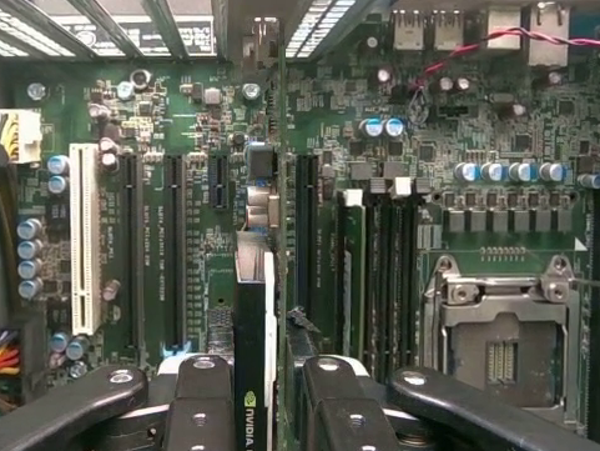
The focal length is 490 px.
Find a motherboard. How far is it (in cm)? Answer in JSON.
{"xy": [437, 232], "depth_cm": 23.2}
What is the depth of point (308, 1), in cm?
13.7
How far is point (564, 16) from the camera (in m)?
0.200
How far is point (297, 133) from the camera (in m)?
0.231
